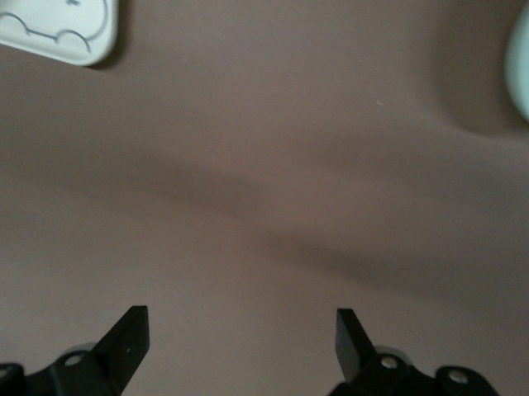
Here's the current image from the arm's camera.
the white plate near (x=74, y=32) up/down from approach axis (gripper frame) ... up by 18.3 centimetres
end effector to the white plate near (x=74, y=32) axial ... 11.6 centimetres
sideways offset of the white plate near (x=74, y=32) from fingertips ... left by 14.4 centimetres
